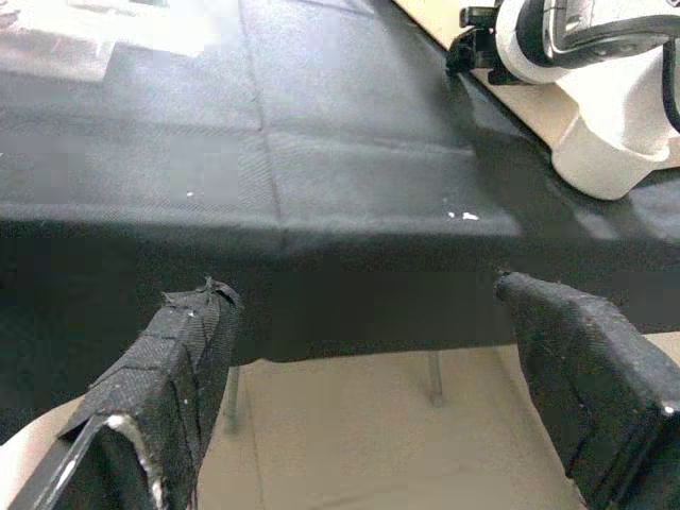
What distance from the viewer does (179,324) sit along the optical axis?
74mm

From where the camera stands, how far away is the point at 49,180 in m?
0.199

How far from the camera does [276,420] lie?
2.723 ft

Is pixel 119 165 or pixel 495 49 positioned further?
pixel 495 49

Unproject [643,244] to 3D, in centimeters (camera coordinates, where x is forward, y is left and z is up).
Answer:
(29.2, -20.4, 0.7)

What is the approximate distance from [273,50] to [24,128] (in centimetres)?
18.2

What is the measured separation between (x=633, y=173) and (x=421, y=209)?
0.520 ft

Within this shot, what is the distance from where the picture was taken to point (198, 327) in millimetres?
77

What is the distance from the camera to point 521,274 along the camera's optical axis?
0.100 m

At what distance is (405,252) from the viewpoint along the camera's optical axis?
0.790 feet

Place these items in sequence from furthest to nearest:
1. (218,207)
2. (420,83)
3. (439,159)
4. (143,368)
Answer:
1. (420,83)
2. (439,159)
3. (218,207)
4. (143,368)

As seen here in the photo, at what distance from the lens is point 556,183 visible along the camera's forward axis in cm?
31.7

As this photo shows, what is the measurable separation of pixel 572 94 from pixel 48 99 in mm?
333

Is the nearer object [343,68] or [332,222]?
[332,222]

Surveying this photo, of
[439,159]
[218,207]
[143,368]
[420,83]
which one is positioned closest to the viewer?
[143,368]

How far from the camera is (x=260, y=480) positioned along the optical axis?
2.512 ft

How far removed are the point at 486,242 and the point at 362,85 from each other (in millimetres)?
161

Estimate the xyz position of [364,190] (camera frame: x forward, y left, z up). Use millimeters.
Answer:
(250, -13, 37)

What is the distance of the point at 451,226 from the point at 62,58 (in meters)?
0.249

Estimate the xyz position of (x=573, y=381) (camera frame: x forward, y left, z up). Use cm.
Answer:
(7.4, -4.0, -2.2)

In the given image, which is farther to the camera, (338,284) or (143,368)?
(338,284)

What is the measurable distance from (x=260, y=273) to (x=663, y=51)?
0.852 ft

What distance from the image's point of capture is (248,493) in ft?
2.464
